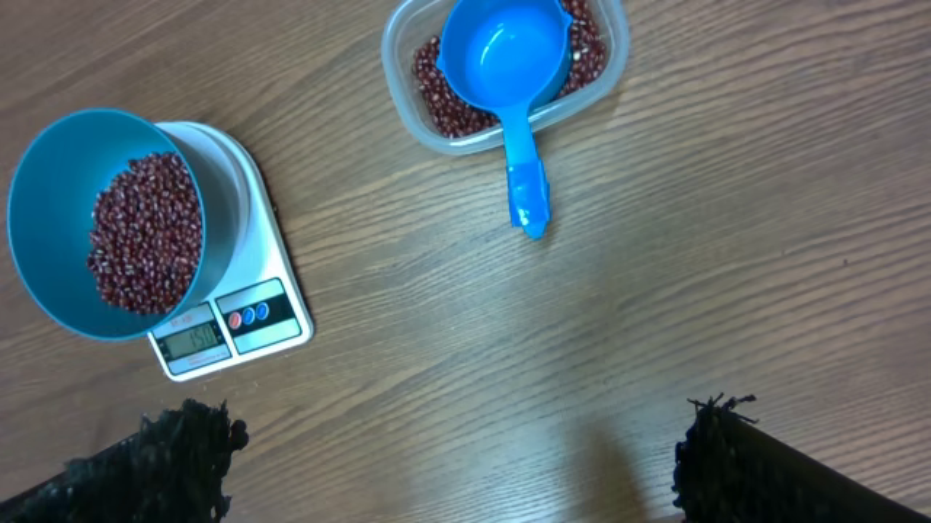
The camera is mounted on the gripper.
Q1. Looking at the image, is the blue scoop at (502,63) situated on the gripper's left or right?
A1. Right.

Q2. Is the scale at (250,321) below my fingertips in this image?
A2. Nope.

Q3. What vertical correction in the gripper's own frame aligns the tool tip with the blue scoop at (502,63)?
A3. 5.9 cm up.

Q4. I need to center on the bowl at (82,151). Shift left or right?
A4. Left.

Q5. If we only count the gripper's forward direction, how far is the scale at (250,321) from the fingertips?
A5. 28.2 cm.

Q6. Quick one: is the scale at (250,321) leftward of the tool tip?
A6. Yep.

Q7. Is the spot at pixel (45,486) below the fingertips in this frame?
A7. Yep.

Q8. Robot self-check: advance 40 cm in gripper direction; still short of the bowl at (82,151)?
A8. Nope.

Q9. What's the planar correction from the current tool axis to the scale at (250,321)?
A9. 18.8 cm left, 15.2 cm down.

